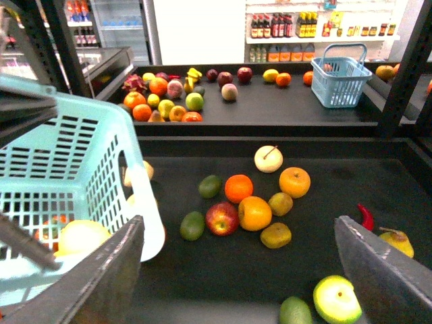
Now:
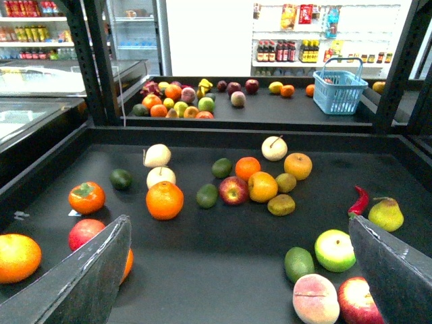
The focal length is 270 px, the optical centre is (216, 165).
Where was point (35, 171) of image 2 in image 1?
out of view
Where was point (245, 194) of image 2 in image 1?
[235, 224]
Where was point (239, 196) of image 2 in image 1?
[228, 228]
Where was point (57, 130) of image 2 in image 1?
hidden
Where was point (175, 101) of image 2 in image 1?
[160, 98]
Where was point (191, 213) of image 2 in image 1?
[175, 247]
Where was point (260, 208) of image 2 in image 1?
[252, 238]
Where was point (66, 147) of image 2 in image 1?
hidden
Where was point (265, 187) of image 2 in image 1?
[258, 216]
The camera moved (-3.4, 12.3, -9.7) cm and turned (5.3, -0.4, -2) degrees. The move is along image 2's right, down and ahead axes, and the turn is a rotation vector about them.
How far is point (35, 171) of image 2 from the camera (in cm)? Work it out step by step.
Match in image 1: out of view, so can't triangulate
Depth by eye ≈ 79.0 cm
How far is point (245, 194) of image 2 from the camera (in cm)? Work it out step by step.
Match in image 1: (235, 224)
Lens distortion: small
With the camera's turn undone = (235, 224) rotated by (-5.3, 0.4, 2) degrees = (235, 252)
Disparity in y = 252 - 194 = 58 px
Pixels from centre = 252 - 165 = 87 px
Depth = (focal length · move down - pixels from centre · move ahead) / disparity = (270 · 12.3 - 87 · (-9.7)) / 58 = (3321 - (-843.9)) / 58 = 4164.9 / 58 = 71.8 cm
